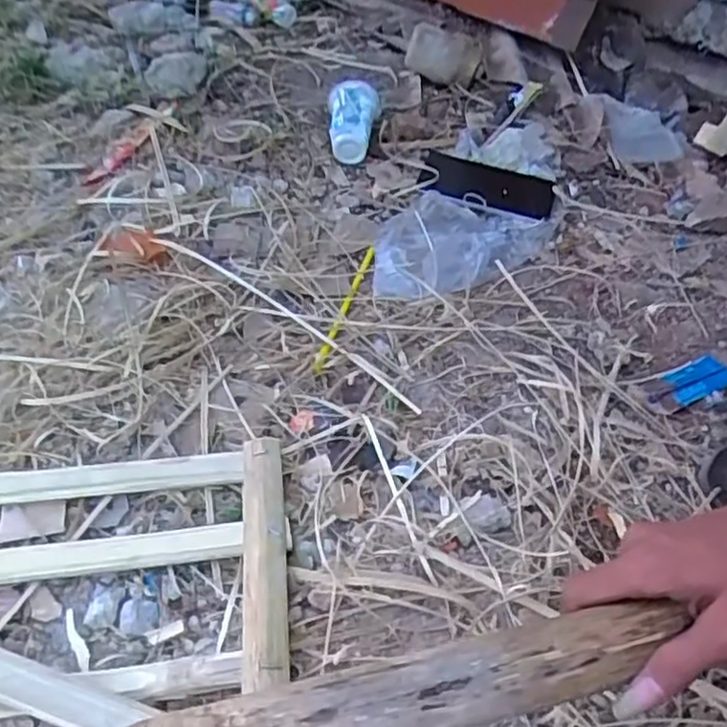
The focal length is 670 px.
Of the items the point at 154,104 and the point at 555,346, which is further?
the point at 154,104

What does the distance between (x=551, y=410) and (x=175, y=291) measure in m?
0.37

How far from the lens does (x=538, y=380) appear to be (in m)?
0.60

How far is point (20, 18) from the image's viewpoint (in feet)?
3.47

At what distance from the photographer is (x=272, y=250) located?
71.8 cm

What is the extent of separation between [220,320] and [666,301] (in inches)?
17.60

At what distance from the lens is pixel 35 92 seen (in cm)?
89.9

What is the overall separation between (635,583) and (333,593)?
0.633ft

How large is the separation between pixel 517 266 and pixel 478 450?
0.27 metres

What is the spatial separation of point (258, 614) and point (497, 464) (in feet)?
0.70

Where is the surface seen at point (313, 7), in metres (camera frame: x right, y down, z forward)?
(-0.087, -0.617, 1.166)

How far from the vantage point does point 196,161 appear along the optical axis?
81.3 cm

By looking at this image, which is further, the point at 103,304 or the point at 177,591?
the point at 103,304

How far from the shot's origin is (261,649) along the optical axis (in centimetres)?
41.2

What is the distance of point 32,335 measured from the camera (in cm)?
60.3

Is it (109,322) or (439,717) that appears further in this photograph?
(109,322)

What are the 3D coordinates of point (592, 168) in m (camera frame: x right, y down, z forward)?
(0.298, -0.253, 0.874)

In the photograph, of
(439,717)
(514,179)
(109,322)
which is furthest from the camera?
(514,179)

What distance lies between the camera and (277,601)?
1.408 ft

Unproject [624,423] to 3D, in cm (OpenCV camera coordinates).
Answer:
(22.1, 5.1, 57.1)

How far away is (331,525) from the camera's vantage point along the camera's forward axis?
1.589 ft

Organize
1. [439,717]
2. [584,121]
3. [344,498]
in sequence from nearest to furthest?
[439,717]
[344,498]
[584,121]
